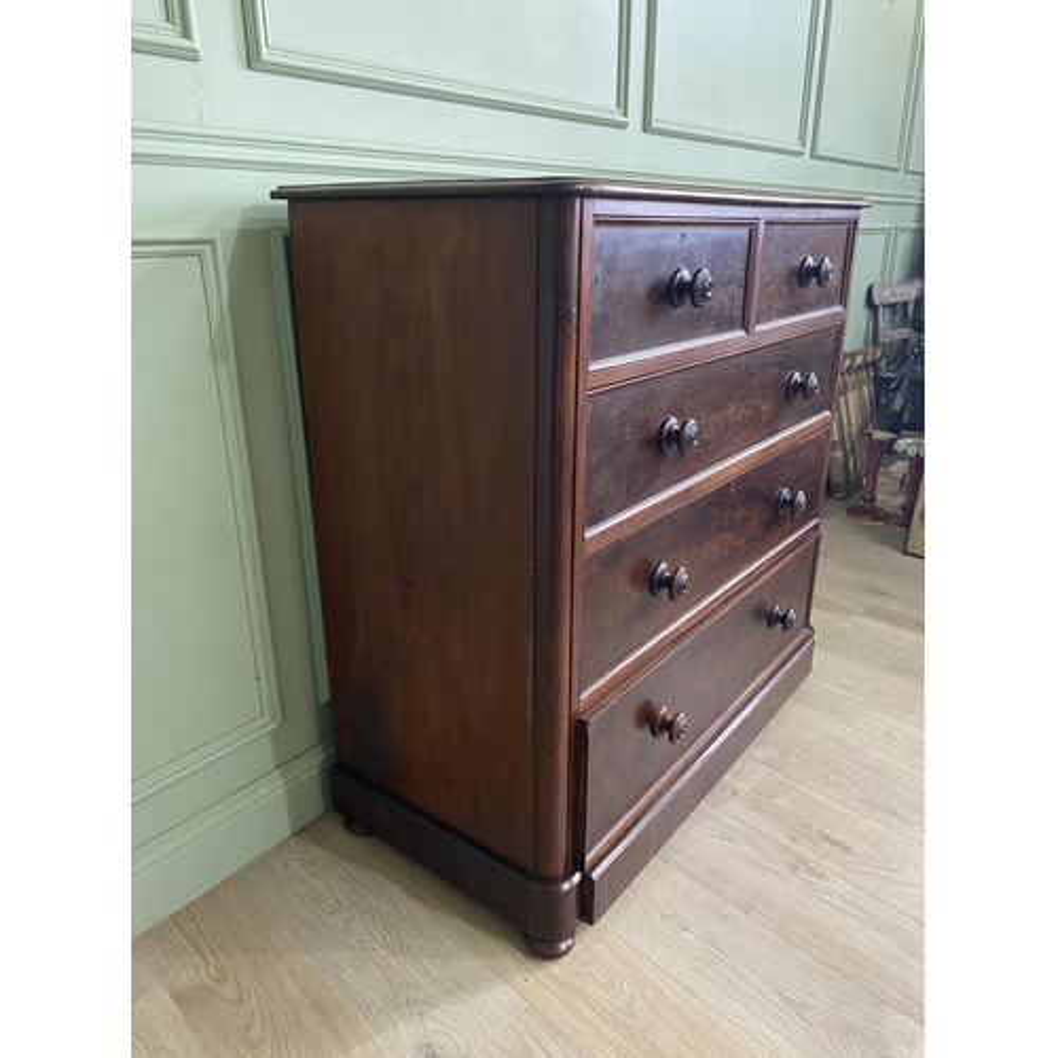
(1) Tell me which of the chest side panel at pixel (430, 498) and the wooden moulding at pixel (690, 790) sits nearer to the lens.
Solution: The chest side panel.
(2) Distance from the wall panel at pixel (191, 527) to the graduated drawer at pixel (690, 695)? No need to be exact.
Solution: About 0.9 m.
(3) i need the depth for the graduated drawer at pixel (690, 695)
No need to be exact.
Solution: About 2.0 m.
